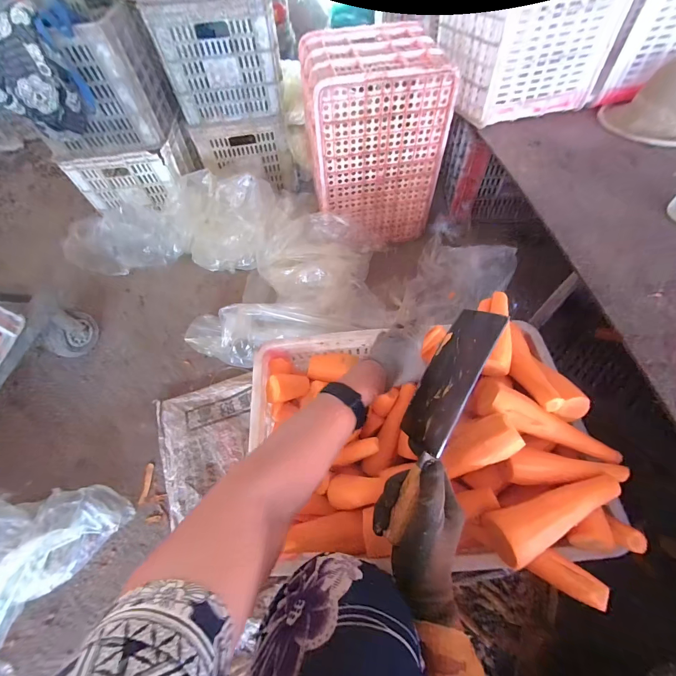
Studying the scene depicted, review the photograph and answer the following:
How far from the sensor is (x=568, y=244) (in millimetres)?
547

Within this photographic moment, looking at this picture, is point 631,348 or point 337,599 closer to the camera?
point 337,599

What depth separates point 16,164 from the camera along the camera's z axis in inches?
57.35

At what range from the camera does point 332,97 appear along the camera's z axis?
68.8cm

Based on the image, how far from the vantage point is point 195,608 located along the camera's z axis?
0.594 feet

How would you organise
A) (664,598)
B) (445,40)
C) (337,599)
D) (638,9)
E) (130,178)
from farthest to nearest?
(130,178) → (445,40) → (638,9) → (664,598) → (337,599)

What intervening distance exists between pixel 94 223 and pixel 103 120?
305 mm

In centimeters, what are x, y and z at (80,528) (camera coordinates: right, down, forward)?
(-53.1, 39.2, 63.6)

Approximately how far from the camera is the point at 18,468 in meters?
0.75

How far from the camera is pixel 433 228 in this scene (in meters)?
1.06

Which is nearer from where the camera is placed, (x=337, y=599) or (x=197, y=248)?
(x=337, y=599)

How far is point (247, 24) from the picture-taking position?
0.82 meters

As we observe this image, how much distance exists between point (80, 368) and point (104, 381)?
0.287 feet

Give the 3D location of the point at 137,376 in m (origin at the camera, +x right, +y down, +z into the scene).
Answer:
(-0.572, 0.110, 0.881)

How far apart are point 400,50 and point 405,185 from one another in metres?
0.29

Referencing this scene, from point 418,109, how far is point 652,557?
1035 mm

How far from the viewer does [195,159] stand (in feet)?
3.90

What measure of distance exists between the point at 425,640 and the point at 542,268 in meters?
0.88

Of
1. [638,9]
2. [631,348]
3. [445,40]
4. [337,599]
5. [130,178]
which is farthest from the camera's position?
[130,178]

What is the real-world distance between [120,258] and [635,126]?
149.9cm

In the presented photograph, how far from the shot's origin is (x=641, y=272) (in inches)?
19.55

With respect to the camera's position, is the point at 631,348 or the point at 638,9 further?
the point at 638,9

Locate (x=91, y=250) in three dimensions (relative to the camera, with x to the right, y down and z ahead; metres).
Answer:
(-0.805, -0.285, 1.008)
